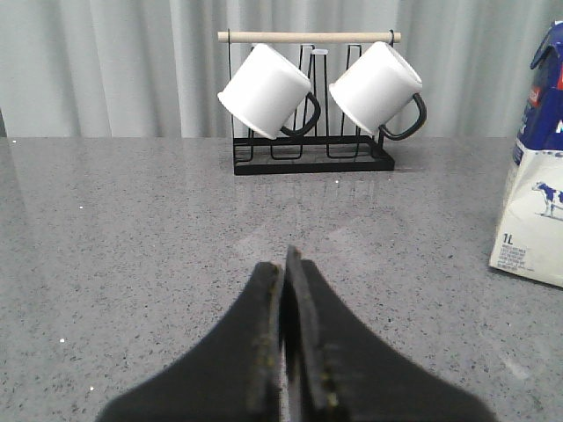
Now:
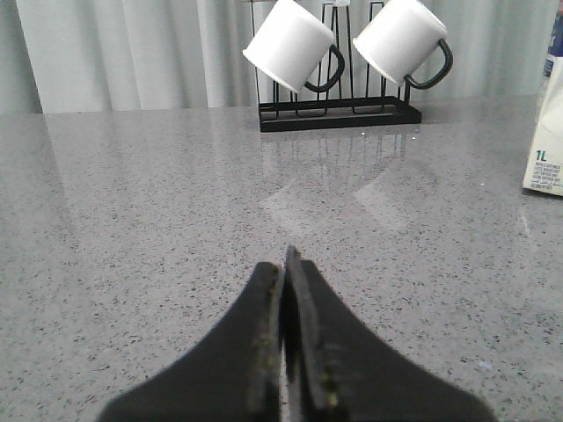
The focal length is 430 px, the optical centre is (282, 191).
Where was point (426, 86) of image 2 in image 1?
[399, 138]
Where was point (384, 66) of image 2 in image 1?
[359, 117]
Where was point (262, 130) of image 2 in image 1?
[236, 172]
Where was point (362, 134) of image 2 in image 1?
[336, 182]
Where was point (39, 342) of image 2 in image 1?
out of view
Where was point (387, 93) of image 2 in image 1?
[362, 130]
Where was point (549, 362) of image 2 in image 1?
out of view
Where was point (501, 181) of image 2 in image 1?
[469, 254]
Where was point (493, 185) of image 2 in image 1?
[461, 259]
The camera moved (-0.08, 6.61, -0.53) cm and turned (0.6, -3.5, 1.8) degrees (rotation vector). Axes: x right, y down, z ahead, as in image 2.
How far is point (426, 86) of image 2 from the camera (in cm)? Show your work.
In image 1: (399, 138)
Lens distortion: small
Corrected for the turn = (399, 138) rotated by (-0.6, 3.5, -1.8) degrees = (426, 137)
Parallax in y = 137 − 86 = 51 px
Pixels from centre = 137 − 191 = -54 px
Depth = (focal length × move down − pixels from centre × move ahead) / parallax = (430 × 6.61 − (-54) × (-0.53)) / 51 = (2842.3 − 28.62) / 51 = 2813.68 / 51 = 55.2 cm
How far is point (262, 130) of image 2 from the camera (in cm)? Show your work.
In image 1: (236, 172)
Lens distortion: small
Corrected for the turn = (236, 172) rotated by (-0.6, 3.5, -1.8) degrees = (262, 178)
Parallax in y = 178 − 130 = 48 px
Pixels from centre = 178 − 191 = -13 px
Depth = (focal length × move down − pixels from centre × move ahead) / parallax = (430 × 6.61 − (-13) × (-0.53)) / 48 = (2842.3 − 6.89) / 48 = 2835.41 / 48 = 59.1 cm
